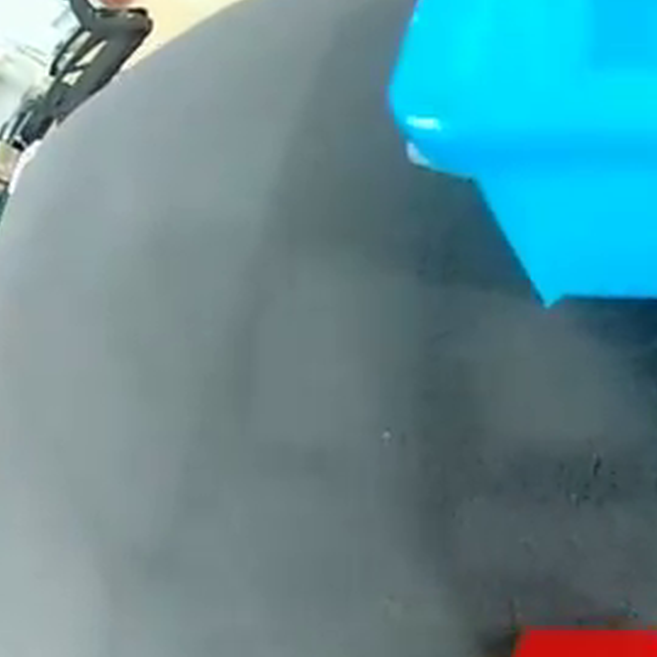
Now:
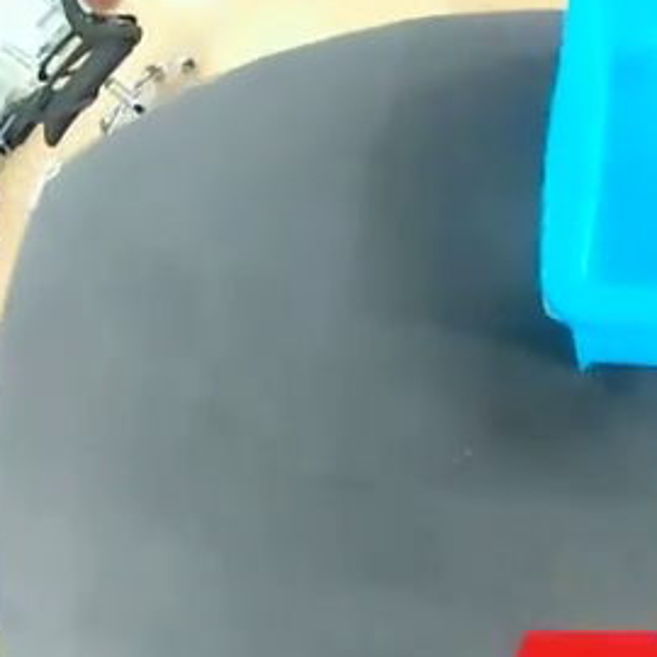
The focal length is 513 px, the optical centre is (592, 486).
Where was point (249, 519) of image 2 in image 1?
[161, 521]
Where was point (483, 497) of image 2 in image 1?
[411, 497]
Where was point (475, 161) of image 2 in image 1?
hidden
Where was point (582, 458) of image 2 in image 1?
[549, 440]
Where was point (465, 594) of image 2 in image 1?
[393, 630]
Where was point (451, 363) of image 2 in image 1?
[375, 314]
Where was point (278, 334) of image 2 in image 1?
[194, 298]
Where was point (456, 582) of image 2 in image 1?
[381, 613]
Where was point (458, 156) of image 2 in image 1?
hidden
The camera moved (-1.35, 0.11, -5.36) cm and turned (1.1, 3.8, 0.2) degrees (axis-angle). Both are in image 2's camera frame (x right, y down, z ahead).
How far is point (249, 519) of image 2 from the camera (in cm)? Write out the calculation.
Same point in image 1: (161, 521)
Lens distortion: too large to triangulate
Depth by eye ≈ 16.3 cm
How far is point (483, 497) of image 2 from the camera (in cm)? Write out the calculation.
Same point in image 1: (411, 497)
Lens distortion: too large to triangulate
Depth by eye ≈ 16.3 cm
